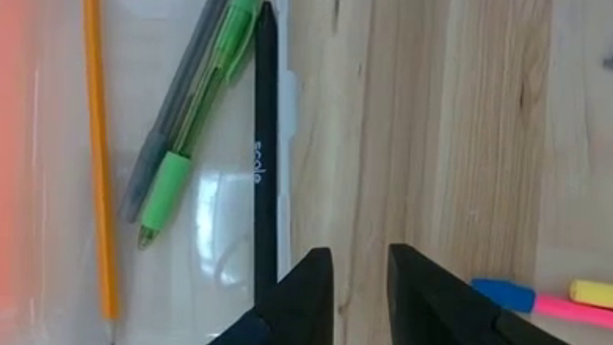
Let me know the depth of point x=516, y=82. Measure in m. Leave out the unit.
0.216

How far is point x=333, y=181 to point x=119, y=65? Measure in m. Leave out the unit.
0.115

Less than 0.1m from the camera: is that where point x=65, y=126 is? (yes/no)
No.

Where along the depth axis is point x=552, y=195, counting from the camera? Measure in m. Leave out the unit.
0.209

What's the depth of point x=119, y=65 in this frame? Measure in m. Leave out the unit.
0.242

